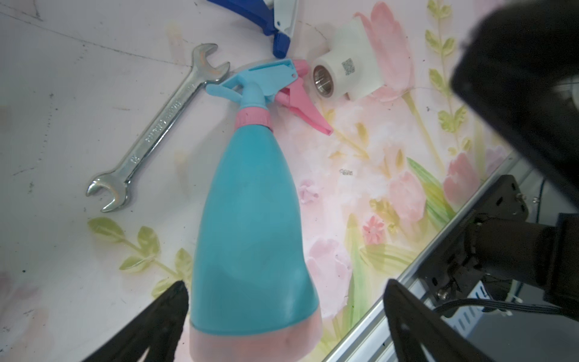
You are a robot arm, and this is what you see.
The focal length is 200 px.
Please state the horizontal and vertical adjustment that aligns the gripper's axis with the wrench seen at (113, 180).

Left: 0.131m; up: 0.016m

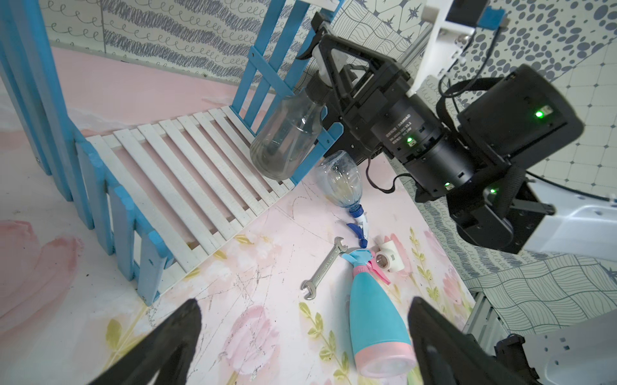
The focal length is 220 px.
Please state the horizontal and vertical adjustment that aligns the gripper's axis with the bottle seen at (283, 142).

Left: 0.029m; up: 0.004m

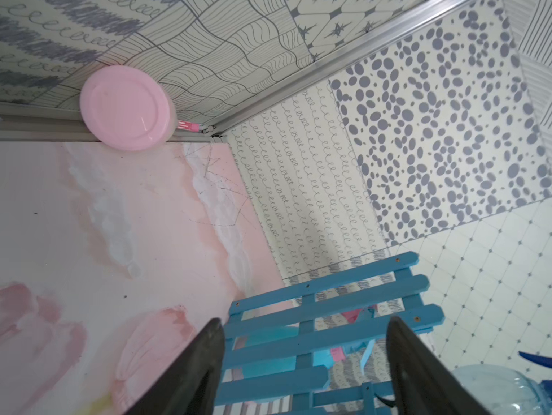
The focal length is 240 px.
Please state the horizontal and vertical adjustment that aligns the gripper's axis with the bottle seen at (503, 390).

Right: 0.273m; down: 0.290m

